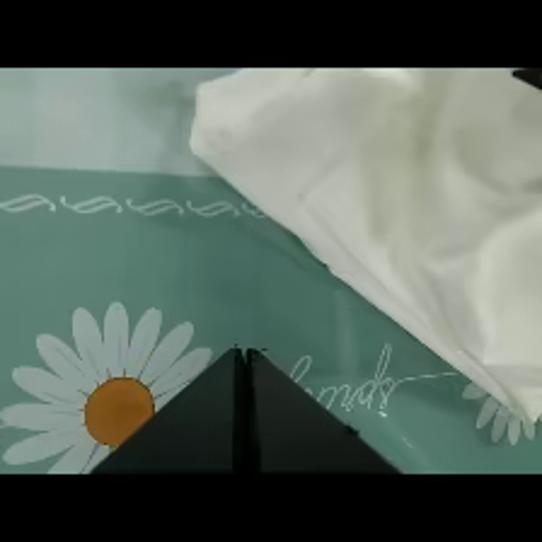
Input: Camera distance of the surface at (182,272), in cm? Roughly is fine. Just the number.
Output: 33
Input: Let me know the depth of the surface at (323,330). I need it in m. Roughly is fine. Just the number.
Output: 0.37
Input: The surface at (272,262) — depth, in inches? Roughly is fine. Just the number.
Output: 14
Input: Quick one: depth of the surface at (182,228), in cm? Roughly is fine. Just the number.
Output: 33
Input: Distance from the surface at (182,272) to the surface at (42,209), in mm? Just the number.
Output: 82
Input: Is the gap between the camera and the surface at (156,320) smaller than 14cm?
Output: No.
